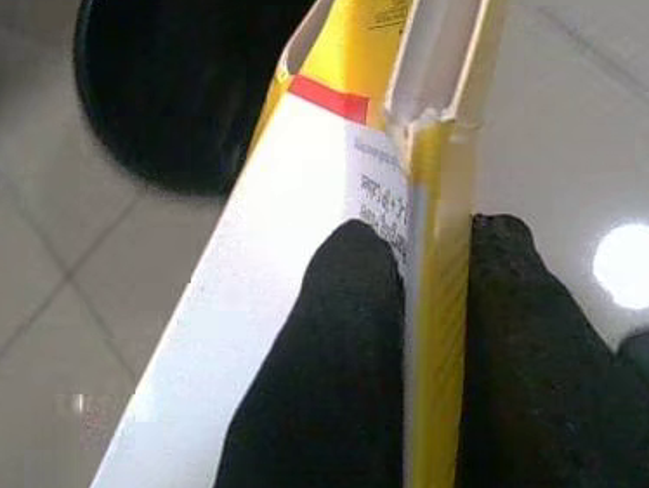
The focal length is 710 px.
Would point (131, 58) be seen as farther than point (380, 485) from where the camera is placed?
Yes

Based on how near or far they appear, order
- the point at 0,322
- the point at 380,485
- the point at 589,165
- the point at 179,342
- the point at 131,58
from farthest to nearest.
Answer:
1. the point at 0,322
2. the point at 589,165
3. the point at 131,58
4. the point at 179,342
5. the point at 380,485

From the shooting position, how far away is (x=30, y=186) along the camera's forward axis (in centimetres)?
87.0

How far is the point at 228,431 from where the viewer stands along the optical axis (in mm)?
63

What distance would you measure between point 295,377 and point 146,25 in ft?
1.620

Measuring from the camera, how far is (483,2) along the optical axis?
73 mm

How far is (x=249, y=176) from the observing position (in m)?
0.135

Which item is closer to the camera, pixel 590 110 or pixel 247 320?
pixel 247 320

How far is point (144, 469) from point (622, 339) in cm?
55.2

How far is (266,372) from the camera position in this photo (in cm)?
6.6

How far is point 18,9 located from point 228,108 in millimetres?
489

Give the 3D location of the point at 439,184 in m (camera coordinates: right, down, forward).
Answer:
(0.012, -0.006, 0.069)

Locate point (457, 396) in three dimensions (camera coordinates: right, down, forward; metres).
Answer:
(0.013, 0.015, 0.069)

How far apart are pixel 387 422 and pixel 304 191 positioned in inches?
2.96

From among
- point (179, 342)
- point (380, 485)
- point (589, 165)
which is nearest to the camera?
point (380, 485)

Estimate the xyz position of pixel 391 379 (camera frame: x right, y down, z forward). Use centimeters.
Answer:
(0.6, 1.2, 6.5)

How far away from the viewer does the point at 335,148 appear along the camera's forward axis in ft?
0.438

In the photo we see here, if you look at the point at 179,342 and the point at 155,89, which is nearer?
the point at 179,342

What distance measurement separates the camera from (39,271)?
847 mm

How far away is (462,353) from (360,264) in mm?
14

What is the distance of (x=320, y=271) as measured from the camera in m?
0.076

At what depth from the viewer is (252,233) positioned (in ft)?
0.432

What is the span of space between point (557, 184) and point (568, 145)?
0.038 m
